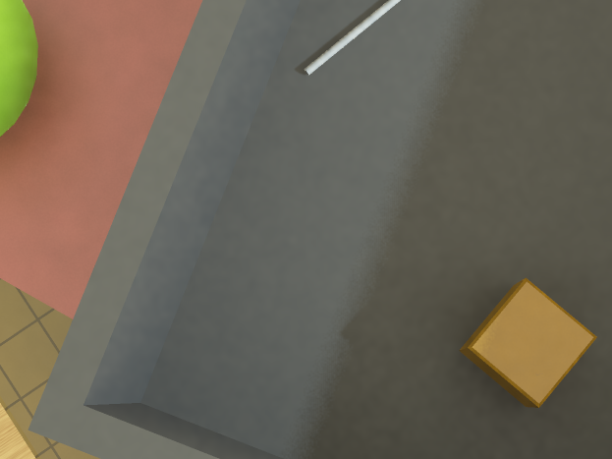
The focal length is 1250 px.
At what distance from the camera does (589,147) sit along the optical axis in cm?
51.5

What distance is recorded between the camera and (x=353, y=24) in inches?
20.61

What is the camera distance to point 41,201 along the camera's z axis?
0.519 metres

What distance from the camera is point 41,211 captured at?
1.702 ft

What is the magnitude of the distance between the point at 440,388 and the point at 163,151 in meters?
0.170

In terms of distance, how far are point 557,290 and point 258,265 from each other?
122 mm

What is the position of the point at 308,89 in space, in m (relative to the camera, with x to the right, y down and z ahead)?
(0.001, -0.058, 0.520)

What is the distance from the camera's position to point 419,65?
52.1cm

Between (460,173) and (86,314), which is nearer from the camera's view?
(86,314)

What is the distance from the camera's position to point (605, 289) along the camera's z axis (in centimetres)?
50.7

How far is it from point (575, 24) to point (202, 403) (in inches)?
8.67

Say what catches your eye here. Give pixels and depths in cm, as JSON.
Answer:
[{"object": "block", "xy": [528, 344], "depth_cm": 47.0}]

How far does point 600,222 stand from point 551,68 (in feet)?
0.222

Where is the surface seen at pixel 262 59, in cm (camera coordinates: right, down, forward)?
(-1.7, -6.6, 48.5)

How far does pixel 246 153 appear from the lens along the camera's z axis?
0.517 m

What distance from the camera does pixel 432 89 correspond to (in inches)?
20.44
